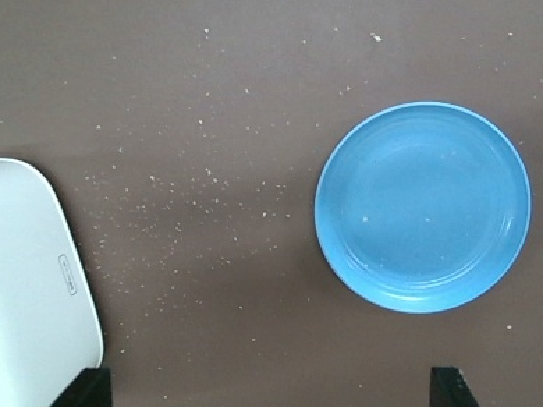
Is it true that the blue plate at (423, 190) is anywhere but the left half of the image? Yes
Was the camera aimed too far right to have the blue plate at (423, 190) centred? No
